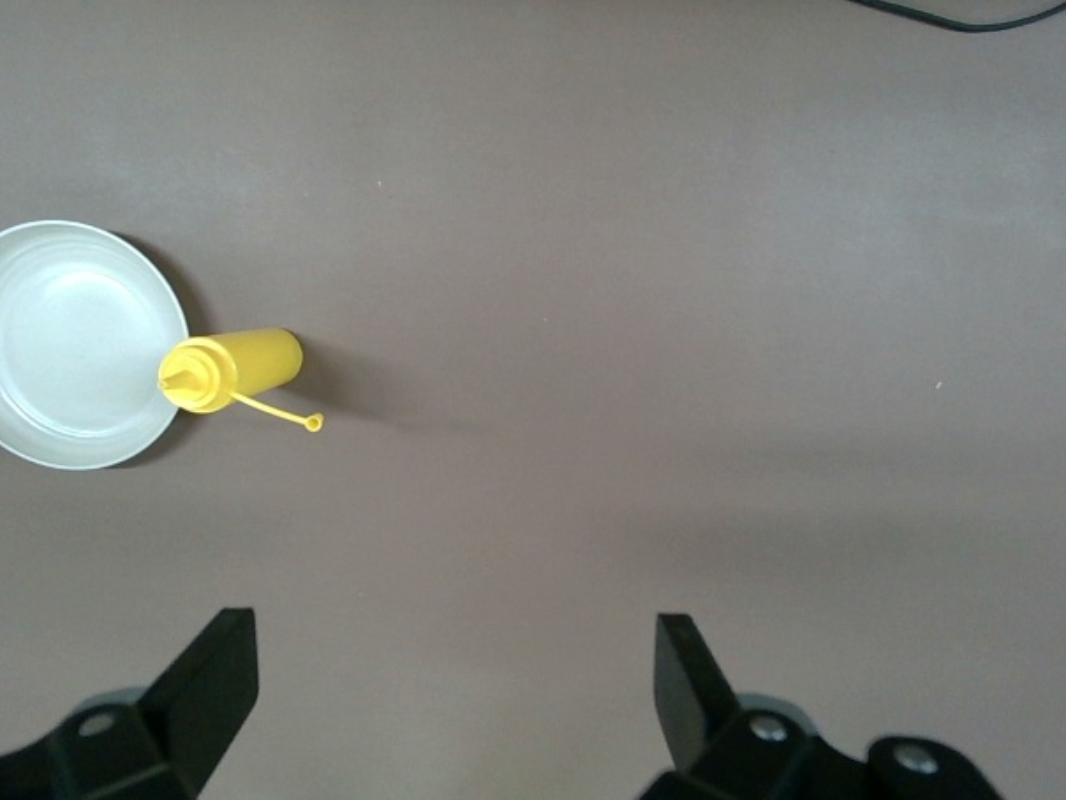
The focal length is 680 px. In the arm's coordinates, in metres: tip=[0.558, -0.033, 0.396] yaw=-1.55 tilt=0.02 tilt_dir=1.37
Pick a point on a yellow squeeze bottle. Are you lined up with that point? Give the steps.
Yellow squeeze bottle: pixel (210, 372)
Spot straight below the gripper: (500, 399)
Offset right in the image ≈ -0.172 m
Offset up in the image ≈ 0.039 m
Image right, in the arm's axes = (cos(yaw), sin(yaw)) = (cos(-1.55), sin(-1.55)) = (0.021, -1.000)
Image up, in the arm's axes = (-sin(yaw), cos(yaw)) = (1.000, 0.021)
Move = offset right · image right + offset up · image up = -0.172 · (0.021, -1.000) + 0.039 · (1.000, 0.021) = (0.035, 0.173) m
Goal = tip + move = (0.558, -0.033) + (0.035, 0.173) = (0.593, 0.140) m
Distance to move = √(0.035² + 0.173²) = 0.177 m
Lined up (within 0.02 m)? 0.177 ≥ 0.02, so no
